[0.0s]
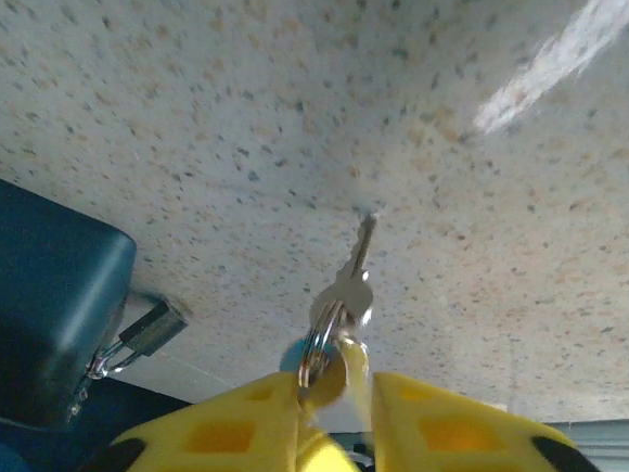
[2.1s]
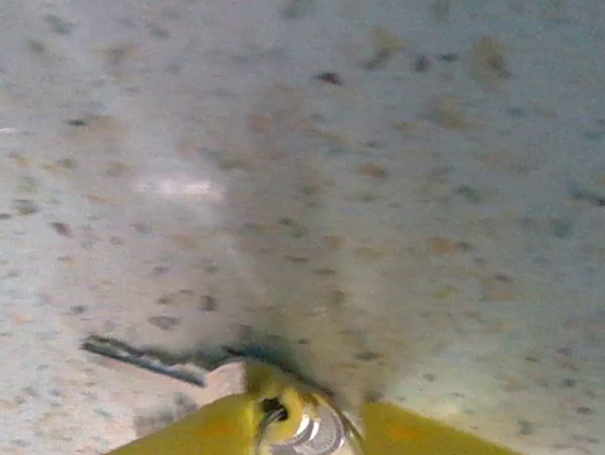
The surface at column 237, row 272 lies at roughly 8.3 cm from the camera.
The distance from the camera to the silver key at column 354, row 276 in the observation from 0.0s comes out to 10.2 cm.
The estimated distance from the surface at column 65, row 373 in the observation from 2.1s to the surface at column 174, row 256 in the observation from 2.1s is 4.1 cm.
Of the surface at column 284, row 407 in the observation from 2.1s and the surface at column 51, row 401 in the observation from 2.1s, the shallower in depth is the surface at column 284, row 407 in the observation from 2.1s.
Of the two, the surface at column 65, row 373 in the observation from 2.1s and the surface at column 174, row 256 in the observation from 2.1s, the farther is the surface at column 65, row 373 in the observation from 2.1s.
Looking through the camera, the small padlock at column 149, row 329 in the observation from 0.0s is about 22.3 cm away.
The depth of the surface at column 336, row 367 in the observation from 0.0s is 8.8 cm.
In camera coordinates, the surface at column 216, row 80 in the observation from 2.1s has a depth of 6.6 cm.
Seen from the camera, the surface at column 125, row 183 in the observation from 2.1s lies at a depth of 7.8 cm.
